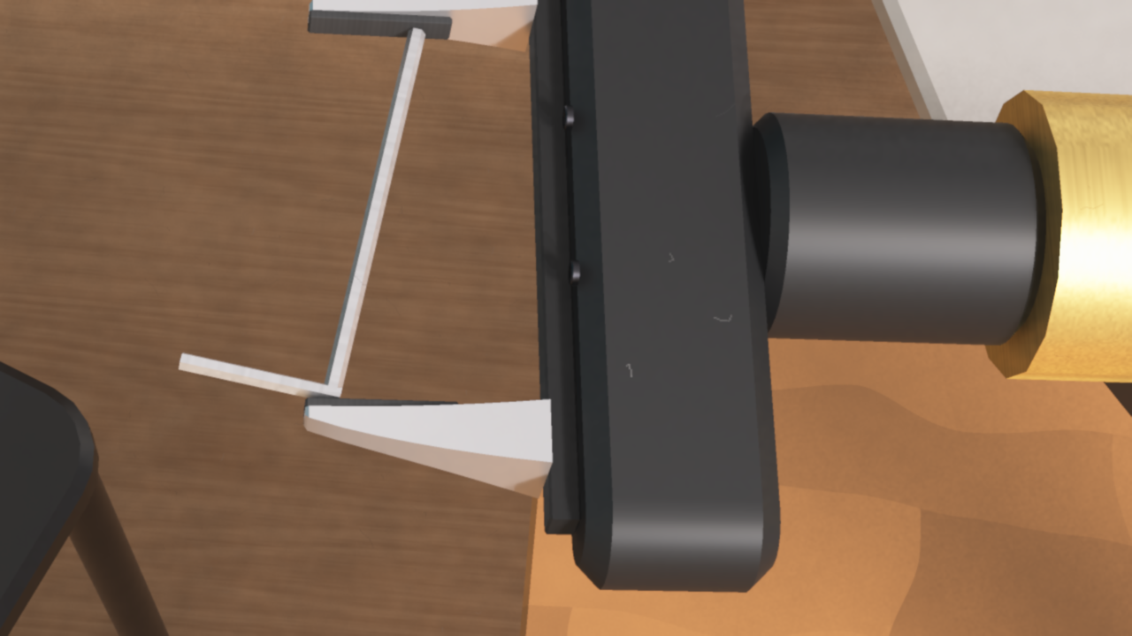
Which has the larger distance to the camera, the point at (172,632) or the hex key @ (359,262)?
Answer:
The point at (172,632).
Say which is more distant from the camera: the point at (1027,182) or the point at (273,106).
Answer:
The point at (273,106).
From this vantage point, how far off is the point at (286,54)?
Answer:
1.9 m.
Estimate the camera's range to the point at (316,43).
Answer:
1.9 m.
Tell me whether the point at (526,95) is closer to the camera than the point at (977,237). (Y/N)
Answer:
N.
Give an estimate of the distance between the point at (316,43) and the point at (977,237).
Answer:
1.5 m.
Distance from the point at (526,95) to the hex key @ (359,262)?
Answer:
1.4 m.
